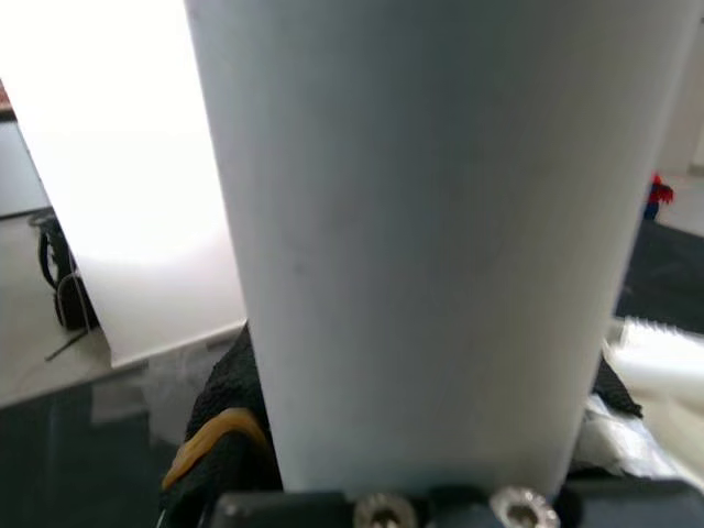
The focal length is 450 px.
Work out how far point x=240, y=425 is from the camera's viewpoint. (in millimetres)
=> approximately 70 millimetres
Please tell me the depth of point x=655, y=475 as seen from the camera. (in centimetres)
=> approximately 6.6 centimetres
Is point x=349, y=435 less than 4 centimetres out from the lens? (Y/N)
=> N
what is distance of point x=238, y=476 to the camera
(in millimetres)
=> approximately 68 millimetres
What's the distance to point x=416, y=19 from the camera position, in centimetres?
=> approximately 4.1 centimetres
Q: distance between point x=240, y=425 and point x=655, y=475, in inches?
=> approximately 2.5 inches
